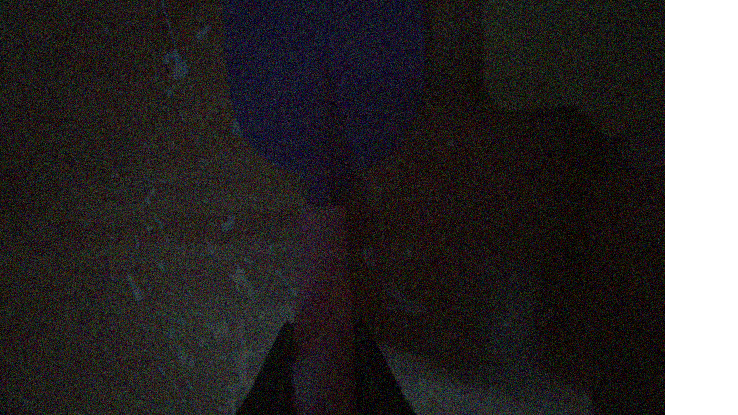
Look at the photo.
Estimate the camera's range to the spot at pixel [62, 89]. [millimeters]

154 mm

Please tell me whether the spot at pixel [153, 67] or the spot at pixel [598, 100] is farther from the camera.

the spot at pixel [153, 67]

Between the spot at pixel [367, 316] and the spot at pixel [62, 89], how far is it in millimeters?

231 mm

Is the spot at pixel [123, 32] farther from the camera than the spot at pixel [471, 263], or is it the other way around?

the spot at pixel [123, 32]

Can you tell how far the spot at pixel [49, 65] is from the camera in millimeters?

155 mm

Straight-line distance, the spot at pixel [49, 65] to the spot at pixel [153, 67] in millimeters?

102 mm

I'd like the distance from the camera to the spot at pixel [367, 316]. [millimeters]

100 mm

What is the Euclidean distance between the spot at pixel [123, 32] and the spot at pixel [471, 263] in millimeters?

196 mm

